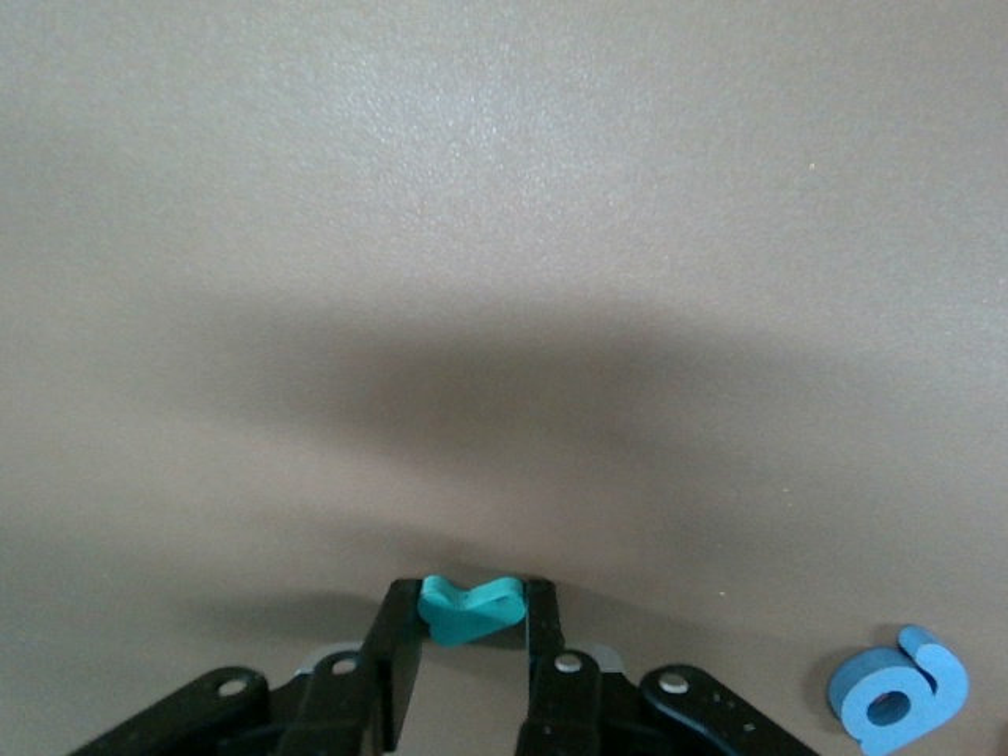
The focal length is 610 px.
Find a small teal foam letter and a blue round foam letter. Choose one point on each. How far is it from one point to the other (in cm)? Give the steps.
Small teal foam letter: at (468, 608), depth ≈ 15.1 cm
Blue round foam letter: at (900, 692), depth ≈ 15.9 cm
Gap across the image ≈ 11.6 cm
Depth gap = 15.9 - 15.1 = 0.8 cm
Straight-line distance = sqrt(gap across the image^2 + depth gap^2) = sqrt(11.6^2 + 0.8^2) = 11.6 cm
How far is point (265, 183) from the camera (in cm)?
13.7
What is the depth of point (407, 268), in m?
0.14
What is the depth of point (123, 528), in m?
0.15
